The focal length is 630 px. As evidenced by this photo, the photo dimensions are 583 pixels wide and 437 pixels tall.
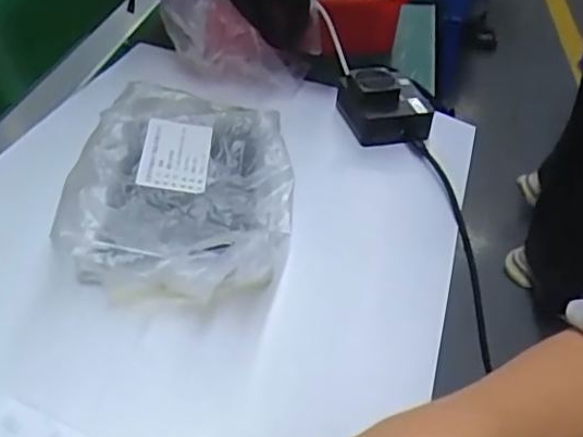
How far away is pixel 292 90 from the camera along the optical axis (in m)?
0.626

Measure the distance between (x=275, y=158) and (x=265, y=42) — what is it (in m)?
0.159

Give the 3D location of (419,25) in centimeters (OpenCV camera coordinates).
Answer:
(15.9, -24.1, 76.9)

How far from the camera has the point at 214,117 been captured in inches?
20.25

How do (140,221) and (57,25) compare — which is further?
(57,25)

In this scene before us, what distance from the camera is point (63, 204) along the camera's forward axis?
1.397ft

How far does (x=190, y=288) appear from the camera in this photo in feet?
1.351

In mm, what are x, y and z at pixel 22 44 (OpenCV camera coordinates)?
(-541, -352, 1287)

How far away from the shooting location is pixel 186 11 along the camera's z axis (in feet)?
2.007

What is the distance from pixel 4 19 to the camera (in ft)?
4.039

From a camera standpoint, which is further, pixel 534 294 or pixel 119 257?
pixel 534 294

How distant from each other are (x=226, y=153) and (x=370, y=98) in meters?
0.157

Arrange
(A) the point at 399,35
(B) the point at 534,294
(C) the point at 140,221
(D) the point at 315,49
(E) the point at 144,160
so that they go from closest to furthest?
(C) the point at 140,221
(E) the point at 144,160
(D) the point at 315,49
(A) the point at 399,35
(B) the point at 534,294

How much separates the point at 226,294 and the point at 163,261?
4.5 centimetres

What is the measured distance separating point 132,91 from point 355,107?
7.80 inches

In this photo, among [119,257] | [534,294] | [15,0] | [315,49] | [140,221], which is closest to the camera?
[119,257]

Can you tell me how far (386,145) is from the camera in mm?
581

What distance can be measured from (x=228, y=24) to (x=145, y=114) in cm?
14.8

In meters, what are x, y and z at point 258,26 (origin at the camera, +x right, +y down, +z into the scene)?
(-0.032, -0.184, 0.601)

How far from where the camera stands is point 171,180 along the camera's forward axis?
0.474 meters

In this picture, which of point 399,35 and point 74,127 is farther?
point 399,35

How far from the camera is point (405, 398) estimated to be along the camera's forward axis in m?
0.599
